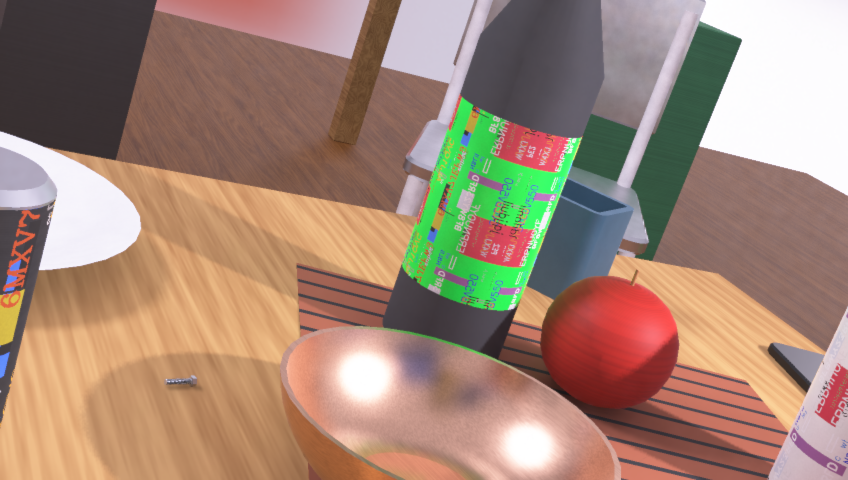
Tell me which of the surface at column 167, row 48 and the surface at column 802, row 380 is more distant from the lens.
the surface at column 167, row 48

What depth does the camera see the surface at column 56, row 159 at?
76 centimetres

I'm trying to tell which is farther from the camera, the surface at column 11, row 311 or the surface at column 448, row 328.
the surface at column 448, row 328

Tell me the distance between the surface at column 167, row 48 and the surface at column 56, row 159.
374 centimetres

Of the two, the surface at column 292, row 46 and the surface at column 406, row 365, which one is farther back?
the surface at column 292, row 46

